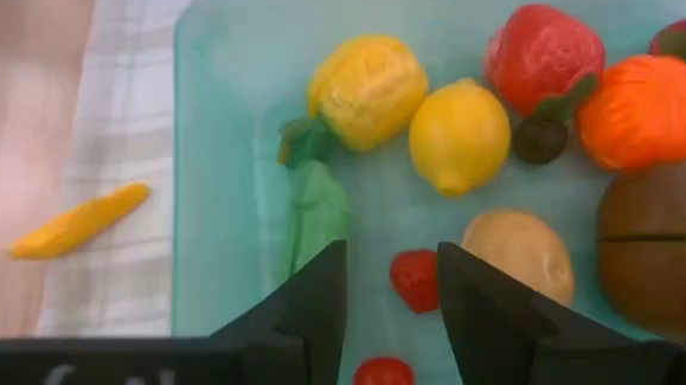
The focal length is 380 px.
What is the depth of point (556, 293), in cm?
13.5
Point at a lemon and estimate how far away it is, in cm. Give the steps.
Pixel: (459, 135)
Edge pixels: (420, 175), (497, 99)
Apparent size = sqrt((497 - 420)^2 + (175 - 99)^2) = 108 px
True size ≈ 4.5 cm
Distance from the camera = focal length * true size / apparent size = 380 * 4.5 / 108 = 15.8 cm
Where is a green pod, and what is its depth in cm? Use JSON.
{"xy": [320, 212], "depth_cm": 16.1}
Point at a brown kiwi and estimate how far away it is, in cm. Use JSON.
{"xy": [677, 242], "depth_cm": 12.8}
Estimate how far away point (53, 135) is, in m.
0.238
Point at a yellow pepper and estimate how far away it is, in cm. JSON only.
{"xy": [365, 88], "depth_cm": 16.6}
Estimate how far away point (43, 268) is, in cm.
21.0
